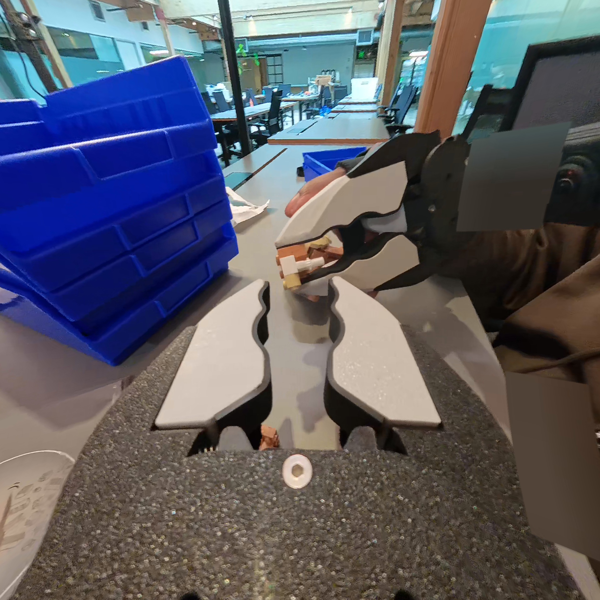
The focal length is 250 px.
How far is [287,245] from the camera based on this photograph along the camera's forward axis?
0.14m

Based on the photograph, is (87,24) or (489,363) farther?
(87,24)

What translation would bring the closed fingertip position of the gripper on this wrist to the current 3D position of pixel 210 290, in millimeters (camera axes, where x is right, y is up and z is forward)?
(-118, 3, 191)

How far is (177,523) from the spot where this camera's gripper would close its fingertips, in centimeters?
11.4

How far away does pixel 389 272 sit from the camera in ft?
0.56

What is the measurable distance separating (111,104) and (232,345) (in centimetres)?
37.2

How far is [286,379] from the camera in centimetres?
22.9

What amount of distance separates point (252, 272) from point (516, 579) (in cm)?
35.1

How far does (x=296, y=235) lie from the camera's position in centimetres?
14.3

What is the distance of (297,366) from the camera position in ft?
0.79

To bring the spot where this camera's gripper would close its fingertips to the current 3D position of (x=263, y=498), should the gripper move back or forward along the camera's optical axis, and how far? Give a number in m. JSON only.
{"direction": "back", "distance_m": 0.098}

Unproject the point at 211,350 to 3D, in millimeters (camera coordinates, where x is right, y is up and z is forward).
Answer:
(-29, -17, 83)

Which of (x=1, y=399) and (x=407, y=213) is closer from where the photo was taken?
(x=407, y=213)

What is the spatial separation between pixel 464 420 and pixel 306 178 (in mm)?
818

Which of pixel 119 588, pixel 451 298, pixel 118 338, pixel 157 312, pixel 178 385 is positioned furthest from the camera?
pixel 451 298

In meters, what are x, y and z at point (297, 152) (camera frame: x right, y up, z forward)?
(-0.011, 0.796, 1.363)

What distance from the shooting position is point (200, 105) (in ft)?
0.82

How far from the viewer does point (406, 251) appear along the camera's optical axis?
0.17 metres

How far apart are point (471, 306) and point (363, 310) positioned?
0.26 m

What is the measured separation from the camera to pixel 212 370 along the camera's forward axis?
0.250ft

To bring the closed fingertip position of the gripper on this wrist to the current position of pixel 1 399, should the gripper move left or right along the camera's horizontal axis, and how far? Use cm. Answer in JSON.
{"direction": "left", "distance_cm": 26.3}

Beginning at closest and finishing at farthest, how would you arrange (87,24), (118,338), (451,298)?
(118,338), (451,298), (87,24)

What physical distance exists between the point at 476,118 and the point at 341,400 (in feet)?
5.73

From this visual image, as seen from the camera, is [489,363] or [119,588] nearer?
[119,588]

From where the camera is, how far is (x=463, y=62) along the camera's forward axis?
1162 millimetres

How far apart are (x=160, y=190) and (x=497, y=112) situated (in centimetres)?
160.4

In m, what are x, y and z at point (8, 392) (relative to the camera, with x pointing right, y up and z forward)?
(-0.264, -0.084, 0.228)
